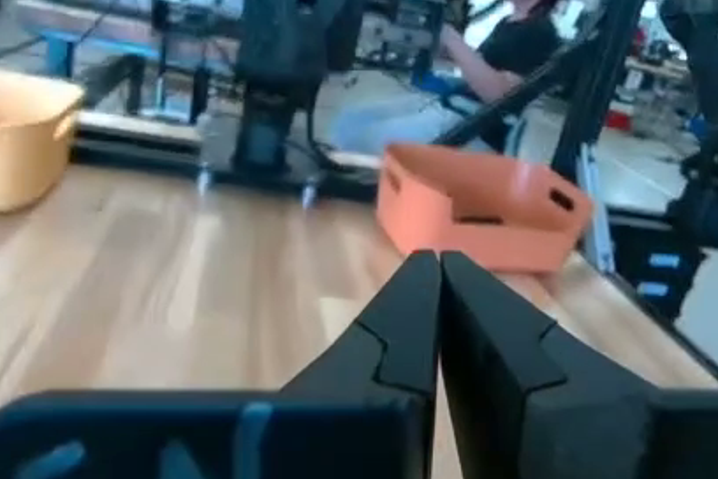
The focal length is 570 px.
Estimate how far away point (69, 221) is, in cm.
45.3
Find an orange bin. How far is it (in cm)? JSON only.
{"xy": [486, 205], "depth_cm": 65.0}
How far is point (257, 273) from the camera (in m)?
0.444
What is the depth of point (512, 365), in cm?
6.4
